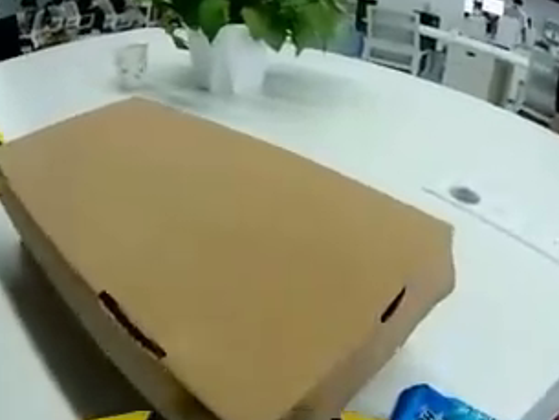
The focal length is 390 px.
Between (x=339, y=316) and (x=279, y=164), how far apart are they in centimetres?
11.2

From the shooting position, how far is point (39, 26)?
14.299ft

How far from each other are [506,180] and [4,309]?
585 mm

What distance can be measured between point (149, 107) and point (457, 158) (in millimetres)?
421

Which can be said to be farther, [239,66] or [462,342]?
[239,66]

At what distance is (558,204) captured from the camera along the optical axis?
0.439 metres

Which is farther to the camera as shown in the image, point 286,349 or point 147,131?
point 147,131

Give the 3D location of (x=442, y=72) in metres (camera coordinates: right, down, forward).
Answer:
(1.358, -1.138, 2.869)

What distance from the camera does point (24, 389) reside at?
0.576 feet

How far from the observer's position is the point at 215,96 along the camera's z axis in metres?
0.650

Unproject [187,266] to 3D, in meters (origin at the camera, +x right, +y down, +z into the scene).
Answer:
(-0.034, 0.021, 0.143)

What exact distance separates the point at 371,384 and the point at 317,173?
5.01 inches

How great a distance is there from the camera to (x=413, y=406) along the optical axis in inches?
6.28

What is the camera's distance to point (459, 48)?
2.622 meters

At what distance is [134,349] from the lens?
116mm

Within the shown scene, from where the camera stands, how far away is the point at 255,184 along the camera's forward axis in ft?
0.648

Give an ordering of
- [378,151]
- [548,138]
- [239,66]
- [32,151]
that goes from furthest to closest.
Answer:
[548,138]
[239,66]
[378,151]
[32,151]

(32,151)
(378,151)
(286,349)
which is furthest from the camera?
(378,151)

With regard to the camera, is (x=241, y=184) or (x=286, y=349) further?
(x=241, y=184)

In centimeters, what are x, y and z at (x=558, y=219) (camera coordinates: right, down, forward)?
(35.8, 0.5, 40.4)

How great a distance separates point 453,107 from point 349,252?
737 mm

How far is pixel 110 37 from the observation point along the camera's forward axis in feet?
4.565

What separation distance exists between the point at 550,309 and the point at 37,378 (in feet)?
1.294
